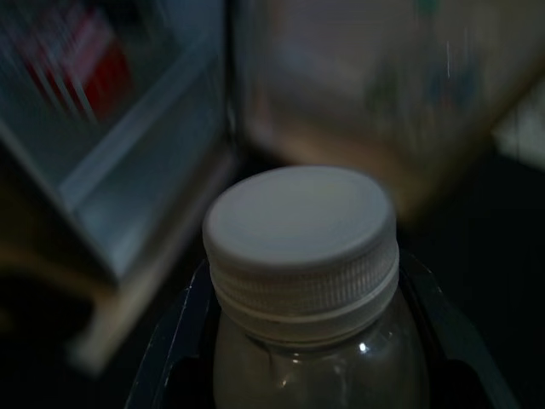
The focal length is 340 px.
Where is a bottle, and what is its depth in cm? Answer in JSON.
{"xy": [317, 332], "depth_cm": 6.1}
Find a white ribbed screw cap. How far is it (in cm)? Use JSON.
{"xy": [301, 244], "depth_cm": 6.0}
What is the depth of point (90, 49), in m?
0.41
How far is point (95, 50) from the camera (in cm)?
41.7
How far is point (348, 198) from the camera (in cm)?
7.1
